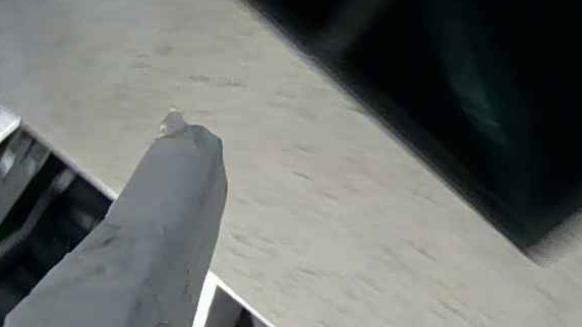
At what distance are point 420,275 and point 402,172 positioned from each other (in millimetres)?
40

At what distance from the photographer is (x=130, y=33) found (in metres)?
0.241

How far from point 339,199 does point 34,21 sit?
122mm

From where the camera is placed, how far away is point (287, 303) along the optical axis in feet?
0.836

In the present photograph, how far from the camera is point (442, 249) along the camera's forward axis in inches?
9.11

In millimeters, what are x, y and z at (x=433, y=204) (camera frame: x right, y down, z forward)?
(51, 15, 228)

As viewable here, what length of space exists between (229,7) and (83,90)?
63 millimetres

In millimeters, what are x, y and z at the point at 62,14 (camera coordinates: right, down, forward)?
(-76, -51, 246)

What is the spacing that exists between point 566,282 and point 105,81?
0.589ft

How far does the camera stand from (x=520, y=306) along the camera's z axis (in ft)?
0.751

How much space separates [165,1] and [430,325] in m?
0.149

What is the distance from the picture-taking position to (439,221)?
0.229m

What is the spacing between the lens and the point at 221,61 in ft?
0.773

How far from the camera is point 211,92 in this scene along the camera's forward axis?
0.240 meters

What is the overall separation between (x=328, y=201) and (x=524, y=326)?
0.087 metres

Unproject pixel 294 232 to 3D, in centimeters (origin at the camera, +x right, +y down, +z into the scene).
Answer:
(0.2, 2.6, 24.6)

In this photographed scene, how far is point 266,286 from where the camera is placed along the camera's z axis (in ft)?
0.838

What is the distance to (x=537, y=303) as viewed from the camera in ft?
0.744
